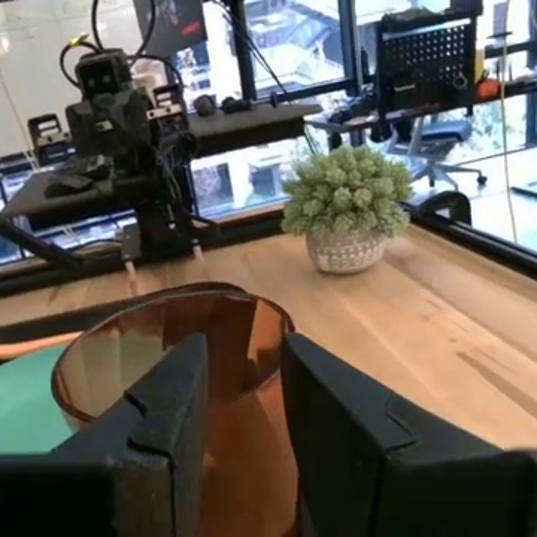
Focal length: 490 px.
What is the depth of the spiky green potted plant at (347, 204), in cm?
56.8
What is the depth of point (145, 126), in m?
0.558
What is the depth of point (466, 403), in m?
0.350
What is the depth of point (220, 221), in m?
0.836
